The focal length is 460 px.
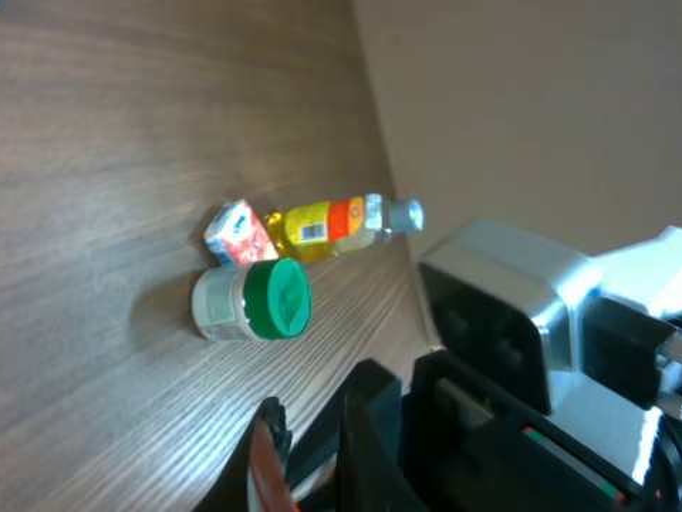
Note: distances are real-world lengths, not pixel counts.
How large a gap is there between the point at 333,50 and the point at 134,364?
1.880 ft

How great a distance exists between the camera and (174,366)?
1.175ft

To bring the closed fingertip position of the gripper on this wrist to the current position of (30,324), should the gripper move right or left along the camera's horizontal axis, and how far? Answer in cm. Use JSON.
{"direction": "left", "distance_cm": 18.0}

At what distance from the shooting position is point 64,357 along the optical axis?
28.0cm

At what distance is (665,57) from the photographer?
68.2 centimetres

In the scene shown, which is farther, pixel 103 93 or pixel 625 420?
pixel 103 93

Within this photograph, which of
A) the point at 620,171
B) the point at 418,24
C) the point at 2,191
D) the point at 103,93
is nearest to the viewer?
the point at 2,191

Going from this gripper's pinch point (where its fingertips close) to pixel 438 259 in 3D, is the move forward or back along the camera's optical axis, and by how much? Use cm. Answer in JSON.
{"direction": "forward", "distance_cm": 3.5}

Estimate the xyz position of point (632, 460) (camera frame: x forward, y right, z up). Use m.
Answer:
(0.150, 0.092, -0.065)

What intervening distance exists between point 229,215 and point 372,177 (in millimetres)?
419

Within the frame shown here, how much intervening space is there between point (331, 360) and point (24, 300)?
1.250ft

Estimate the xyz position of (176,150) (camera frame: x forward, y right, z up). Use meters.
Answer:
(0.392, -0.143, 0.092)

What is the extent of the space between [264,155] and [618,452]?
0.437 metres

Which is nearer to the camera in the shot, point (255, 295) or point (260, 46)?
point (255, 295)

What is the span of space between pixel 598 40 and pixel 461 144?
244mm

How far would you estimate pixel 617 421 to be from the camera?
0.511ft

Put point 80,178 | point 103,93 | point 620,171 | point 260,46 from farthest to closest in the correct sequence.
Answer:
1. point 620,171
2. point 260,46
3. point 103,93
4. point 80,178

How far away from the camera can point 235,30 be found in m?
0.490

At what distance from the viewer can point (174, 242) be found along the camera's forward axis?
0.376 meters

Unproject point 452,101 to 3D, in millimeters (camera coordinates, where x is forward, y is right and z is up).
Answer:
(807, 191, 266)

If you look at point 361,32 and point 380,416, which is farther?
point 361,32

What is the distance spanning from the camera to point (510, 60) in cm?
75.7

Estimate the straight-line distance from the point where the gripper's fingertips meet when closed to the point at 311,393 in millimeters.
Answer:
457

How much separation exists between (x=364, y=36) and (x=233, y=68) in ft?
1.427

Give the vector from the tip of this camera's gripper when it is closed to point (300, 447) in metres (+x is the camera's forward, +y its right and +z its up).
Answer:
(0.060, -0.007, -0.031)

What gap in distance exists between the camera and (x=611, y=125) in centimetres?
72.8

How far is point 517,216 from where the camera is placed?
0.812 meters
